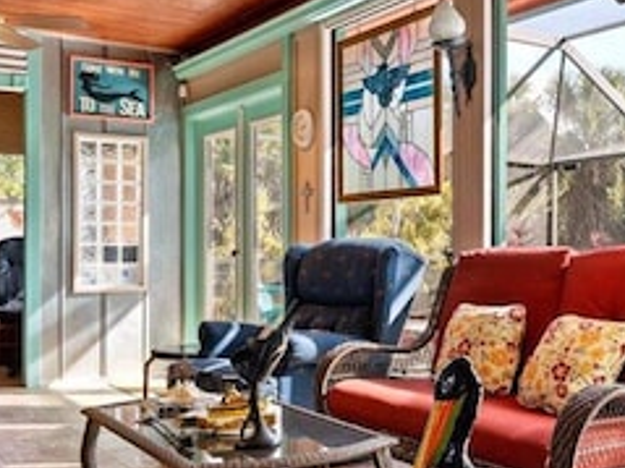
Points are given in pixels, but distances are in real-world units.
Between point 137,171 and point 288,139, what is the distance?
75.5 inches

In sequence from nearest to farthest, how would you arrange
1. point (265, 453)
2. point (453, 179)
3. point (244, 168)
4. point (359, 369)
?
point (265, 453), point (359, 369), point (453, 179), point (244, 168)

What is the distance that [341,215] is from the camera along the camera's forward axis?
5296 mm

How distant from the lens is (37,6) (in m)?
5.93

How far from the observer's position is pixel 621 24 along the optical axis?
11.8 ft

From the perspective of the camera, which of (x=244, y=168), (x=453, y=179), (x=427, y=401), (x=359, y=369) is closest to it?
(x=427, y=401)

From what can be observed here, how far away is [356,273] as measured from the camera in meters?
4.21

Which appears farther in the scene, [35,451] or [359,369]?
[35,451]

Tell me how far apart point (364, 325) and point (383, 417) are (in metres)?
1.14

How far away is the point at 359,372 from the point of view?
135 inches

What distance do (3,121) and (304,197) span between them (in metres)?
5.20

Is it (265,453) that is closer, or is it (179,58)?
(265,453)

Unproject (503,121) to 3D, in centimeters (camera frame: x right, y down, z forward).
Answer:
(89, -52, 397)

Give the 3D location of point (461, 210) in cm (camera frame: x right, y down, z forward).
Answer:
(73, -11, 413)

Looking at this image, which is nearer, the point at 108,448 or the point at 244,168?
the point at 108,448

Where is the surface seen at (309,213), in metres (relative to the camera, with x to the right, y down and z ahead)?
(0.00, -0.13, 5.45)

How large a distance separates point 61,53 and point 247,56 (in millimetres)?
1524

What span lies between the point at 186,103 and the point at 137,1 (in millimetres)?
1480

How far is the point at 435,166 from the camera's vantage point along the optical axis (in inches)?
173

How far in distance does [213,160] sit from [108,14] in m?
1.44

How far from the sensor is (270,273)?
6149 millimetres

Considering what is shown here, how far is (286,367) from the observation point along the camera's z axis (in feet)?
12.5

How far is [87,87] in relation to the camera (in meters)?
6.86
